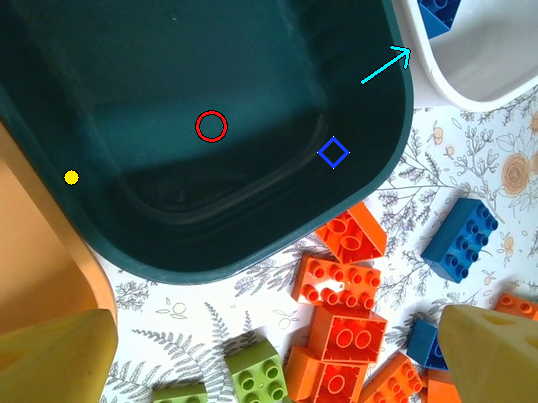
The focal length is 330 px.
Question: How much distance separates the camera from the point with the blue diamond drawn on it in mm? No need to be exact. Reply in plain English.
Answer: About 199 mm from the camera.

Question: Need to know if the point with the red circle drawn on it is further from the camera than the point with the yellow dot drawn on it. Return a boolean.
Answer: True

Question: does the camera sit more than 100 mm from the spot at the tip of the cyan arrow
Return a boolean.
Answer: True

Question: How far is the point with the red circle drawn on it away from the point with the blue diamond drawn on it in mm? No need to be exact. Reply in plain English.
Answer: 75 mm or so.

